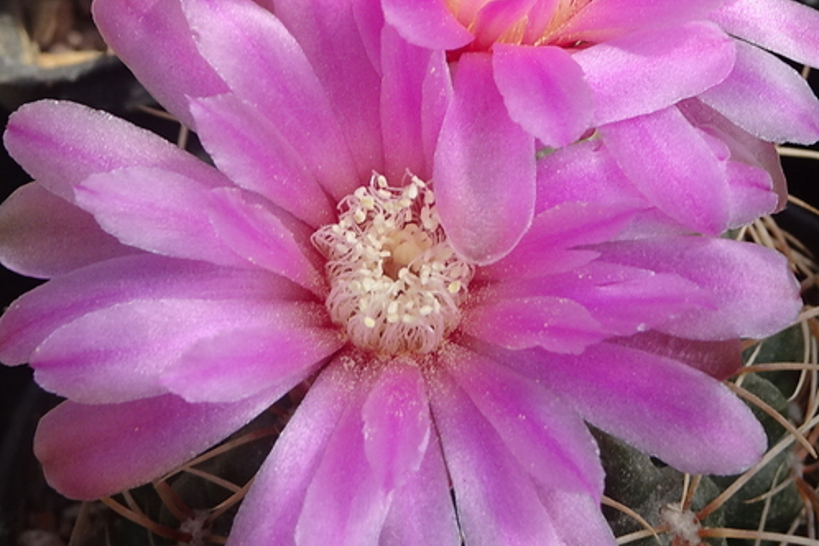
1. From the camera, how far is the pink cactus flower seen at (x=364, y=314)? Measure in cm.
about 13.4 cm
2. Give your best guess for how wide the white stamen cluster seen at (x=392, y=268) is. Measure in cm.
about 1.1 cm
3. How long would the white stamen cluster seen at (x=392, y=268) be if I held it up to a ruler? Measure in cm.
about 1.5 cm
